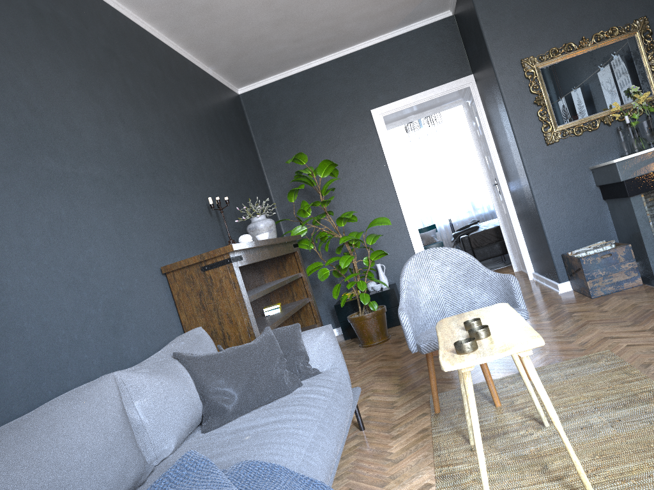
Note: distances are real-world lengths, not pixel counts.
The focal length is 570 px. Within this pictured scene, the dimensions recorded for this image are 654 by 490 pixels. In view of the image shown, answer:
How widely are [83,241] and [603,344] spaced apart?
281 cm

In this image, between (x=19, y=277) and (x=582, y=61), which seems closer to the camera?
(x=19, y=277)

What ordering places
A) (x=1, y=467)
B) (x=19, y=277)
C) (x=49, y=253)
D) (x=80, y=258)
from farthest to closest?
(x=80, y=258), (x=49, y=253), (x=19, y=277), (x=1, y=467)

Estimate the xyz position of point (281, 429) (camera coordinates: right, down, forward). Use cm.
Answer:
(-17, 64, 207)

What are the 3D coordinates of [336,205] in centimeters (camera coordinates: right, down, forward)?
(11, -54, 635)

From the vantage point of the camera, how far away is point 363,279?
6.35 meters

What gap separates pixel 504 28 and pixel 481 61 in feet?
1.64

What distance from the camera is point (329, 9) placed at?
503 centimetres

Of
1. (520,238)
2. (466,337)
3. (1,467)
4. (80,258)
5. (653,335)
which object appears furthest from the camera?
(520,238)

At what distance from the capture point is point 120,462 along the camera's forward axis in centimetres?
176

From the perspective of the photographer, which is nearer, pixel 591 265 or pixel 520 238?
pixel 591 265

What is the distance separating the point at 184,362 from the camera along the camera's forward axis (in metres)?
2.39

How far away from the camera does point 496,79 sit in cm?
493

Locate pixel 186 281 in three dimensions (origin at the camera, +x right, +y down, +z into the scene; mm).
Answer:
(-813, 157, 3284)

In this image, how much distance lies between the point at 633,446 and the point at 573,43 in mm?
3836

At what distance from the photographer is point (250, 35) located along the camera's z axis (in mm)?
5050

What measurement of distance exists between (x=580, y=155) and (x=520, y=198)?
0.80 meters

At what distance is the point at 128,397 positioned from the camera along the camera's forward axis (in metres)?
2.10

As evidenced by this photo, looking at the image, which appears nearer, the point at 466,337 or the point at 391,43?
the point at 466,337

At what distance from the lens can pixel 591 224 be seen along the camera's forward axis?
4.87m

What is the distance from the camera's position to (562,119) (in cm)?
483

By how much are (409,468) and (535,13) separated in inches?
161

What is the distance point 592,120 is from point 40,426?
473cm
